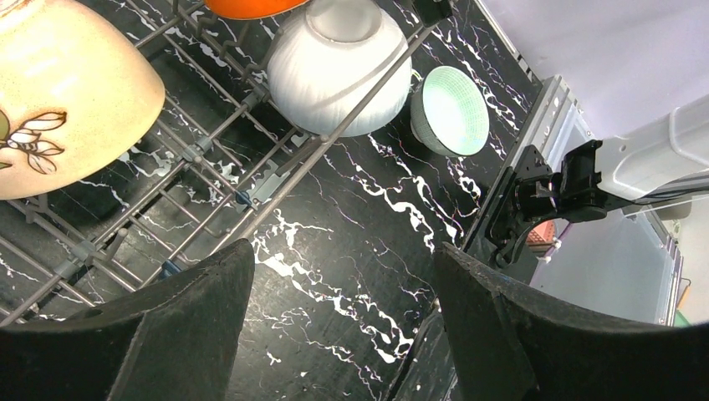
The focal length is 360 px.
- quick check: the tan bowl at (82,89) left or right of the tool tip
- To grasp the tan bowl at (82,89), the jaws have to slide left.
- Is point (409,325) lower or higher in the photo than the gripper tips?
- In the photo, point (409,325) appears lower than the gripper tips.
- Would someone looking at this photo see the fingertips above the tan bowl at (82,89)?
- No.
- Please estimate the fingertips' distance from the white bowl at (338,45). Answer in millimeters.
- The white bowl at (338,45) is located 157 mm from the end effector's fingertips.
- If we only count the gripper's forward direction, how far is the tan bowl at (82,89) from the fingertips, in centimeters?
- Along where the gripper points, the separation between its tips and the tan bowl at (82,89) is 6.5 cm.
